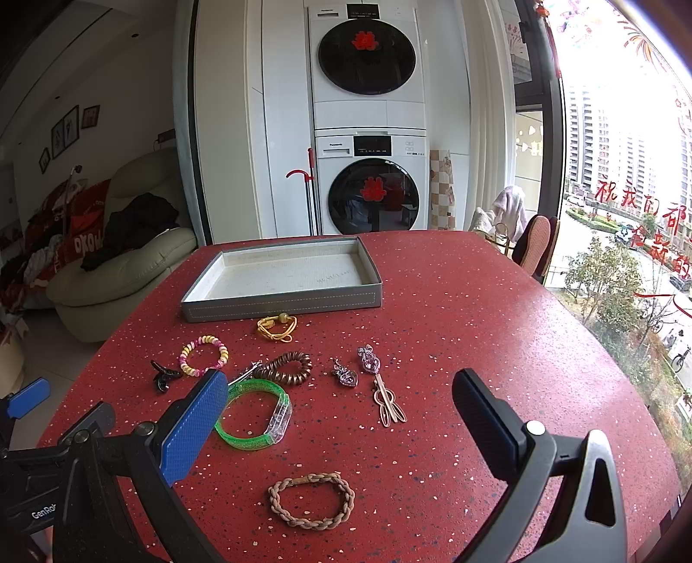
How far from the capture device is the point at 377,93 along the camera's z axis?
3.472 feet

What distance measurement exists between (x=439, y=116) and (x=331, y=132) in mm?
668

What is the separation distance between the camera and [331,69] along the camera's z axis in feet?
3.236

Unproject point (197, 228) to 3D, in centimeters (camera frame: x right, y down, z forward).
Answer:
(-71.0, -33.7, 117.1)

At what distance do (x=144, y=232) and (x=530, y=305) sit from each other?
5.078 ft

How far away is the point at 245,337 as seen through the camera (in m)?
0.324

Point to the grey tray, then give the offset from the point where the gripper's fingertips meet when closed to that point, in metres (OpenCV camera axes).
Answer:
(280,303), offset (-0.079, -0.026, 0.221)

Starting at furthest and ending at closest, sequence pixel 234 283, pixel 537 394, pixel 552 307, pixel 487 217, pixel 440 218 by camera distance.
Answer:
pixel 440 218 > pixel 487 217 > pixel 234 283 > pixel 552 307 > pixel 537 394

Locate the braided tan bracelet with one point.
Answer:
[311,503]

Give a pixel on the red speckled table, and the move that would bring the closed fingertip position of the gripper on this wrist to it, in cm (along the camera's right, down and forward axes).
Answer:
[475,303], offset (20.3, -2.5, 23.0)

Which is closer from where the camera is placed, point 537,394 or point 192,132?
point 537,394

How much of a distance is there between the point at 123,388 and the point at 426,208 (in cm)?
150.6

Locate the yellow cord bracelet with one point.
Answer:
[277,328]

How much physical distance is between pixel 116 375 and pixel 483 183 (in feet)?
4.889

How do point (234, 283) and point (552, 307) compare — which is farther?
point (234, 283)

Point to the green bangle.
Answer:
[254,414]

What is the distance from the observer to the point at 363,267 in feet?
1.564

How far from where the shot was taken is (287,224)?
148.2 cm

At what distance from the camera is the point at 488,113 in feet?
2.901

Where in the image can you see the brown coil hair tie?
[287,367]

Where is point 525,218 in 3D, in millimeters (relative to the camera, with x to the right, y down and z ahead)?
(738, -308, 831)

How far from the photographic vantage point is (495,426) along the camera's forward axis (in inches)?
2.58

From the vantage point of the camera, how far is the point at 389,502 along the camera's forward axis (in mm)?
146
